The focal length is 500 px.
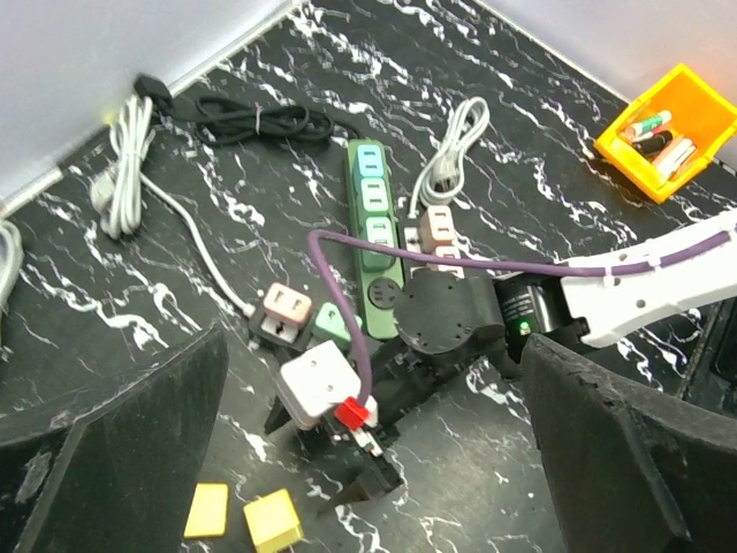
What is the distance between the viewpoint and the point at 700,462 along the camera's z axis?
0.064 m

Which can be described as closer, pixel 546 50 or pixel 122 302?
pixel 122 302

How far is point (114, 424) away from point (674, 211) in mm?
775

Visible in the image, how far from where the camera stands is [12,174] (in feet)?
1.746

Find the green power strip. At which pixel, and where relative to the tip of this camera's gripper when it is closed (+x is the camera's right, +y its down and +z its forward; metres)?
[367,197], offset (-0.001, -0.100, 0.365)

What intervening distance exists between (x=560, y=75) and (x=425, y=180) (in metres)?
0.333

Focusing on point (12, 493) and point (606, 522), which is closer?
point (12, 493)

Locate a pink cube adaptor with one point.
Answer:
[288, 307]

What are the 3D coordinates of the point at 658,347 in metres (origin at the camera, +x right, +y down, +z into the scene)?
(0.353, 0.086, 0.594)

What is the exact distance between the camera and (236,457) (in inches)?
18.29

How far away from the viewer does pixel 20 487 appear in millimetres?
67

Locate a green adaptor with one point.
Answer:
(333, 323)

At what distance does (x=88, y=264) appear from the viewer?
0.515 meters

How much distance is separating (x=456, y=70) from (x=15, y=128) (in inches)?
21.78

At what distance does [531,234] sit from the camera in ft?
2.063

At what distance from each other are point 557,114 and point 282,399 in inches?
23.92

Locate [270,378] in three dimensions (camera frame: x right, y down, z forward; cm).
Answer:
(-9.8, 10.2, 50.0)

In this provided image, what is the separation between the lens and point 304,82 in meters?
0.666

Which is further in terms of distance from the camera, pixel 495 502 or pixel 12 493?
pixel 495 502

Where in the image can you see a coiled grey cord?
(456, 139)

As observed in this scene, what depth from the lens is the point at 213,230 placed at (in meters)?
0.555
